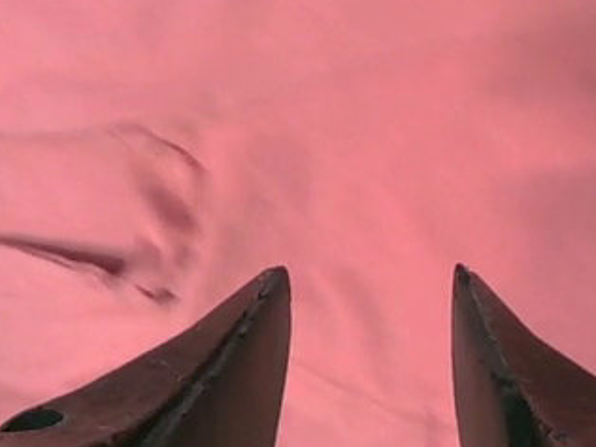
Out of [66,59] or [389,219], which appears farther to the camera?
[66,59]

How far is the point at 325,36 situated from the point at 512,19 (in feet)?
0.180

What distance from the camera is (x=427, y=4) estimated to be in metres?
0.190

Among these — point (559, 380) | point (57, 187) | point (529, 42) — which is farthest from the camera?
point (57, 187)

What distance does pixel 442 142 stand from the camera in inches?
8.12

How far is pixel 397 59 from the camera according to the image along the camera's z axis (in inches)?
7.93

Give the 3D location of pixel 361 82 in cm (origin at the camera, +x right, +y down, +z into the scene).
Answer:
(1.8, -4.1, 21.2)

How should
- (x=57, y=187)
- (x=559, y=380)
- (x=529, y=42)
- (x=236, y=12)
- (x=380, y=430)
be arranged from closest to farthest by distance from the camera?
1. (x=559, y=380)
2. (x=529, y=42)
3. (x=236, y=12)
4. (x=380, y=430)
5. (x=57, y=187)

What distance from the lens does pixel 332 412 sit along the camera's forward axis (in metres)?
0.274

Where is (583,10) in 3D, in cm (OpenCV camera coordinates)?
(7.0, -5.3, 17.4)

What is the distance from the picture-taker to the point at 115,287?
0.298 metres

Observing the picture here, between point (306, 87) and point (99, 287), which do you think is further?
point (99, 287)

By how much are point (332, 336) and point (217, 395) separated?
168 millimetres

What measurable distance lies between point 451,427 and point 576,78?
0.125 m

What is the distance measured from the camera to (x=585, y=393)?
0.271 ft

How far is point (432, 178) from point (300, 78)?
50 millimetres

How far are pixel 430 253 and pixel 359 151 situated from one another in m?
0.038

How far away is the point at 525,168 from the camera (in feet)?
0.649

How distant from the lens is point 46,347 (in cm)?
34.8

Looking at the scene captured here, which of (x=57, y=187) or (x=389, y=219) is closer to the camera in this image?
(x=389, y=219)

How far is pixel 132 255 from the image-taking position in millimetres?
292

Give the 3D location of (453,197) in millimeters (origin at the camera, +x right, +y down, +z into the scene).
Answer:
(46, -8, 213)
